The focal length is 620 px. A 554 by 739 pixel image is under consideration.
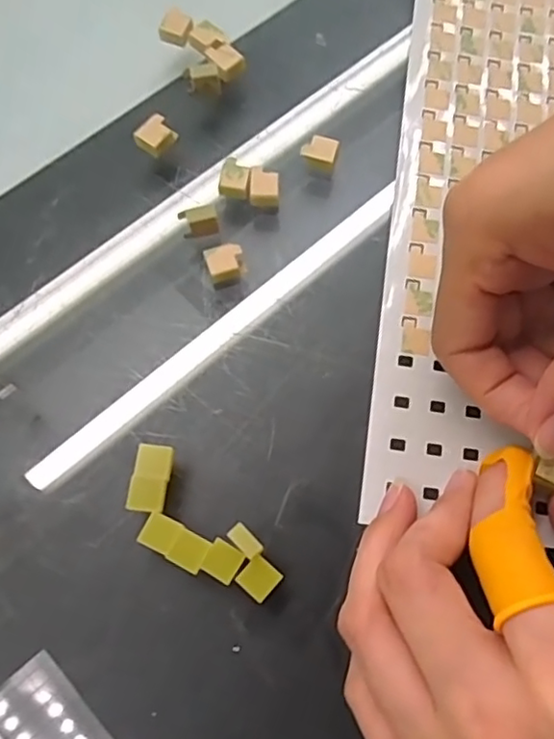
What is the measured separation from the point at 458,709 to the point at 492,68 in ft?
0.762

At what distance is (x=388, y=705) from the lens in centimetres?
15.0

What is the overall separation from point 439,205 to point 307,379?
3.28 inches

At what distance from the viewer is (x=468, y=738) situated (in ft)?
0.440

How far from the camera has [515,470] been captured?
17.5 centimetres

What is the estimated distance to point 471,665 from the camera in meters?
0.140

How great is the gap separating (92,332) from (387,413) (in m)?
0.821

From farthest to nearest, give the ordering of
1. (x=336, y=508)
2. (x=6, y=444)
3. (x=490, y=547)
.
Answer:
(x=6, y=444) > (x=336, y=508) > (x=490, y=547)

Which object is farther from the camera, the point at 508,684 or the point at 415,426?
the point at 415,426

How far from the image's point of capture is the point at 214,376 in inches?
8.17

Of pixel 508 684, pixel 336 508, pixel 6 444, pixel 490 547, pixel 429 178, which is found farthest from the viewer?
pixel 6 444

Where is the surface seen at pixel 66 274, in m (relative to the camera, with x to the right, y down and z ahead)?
(-0.302, -0.134, 0.936)

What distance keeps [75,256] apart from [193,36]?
2.532ft

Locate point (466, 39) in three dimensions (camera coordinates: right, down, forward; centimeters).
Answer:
(7.7, -13.2, 25.8)

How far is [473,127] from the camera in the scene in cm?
24.3

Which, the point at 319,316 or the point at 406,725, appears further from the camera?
the point at 319,316

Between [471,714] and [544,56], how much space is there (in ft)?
0.798

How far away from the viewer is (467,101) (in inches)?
9.72

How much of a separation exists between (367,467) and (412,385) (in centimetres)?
3.2

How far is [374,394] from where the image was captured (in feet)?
0.671

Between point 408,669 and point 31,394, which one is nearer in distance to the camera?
point 408,669

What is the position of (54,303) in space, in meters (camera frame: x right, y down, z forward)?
(-0.321, -0.093, 0.937)

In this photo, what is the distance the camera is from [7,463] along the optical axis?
90.9 cm
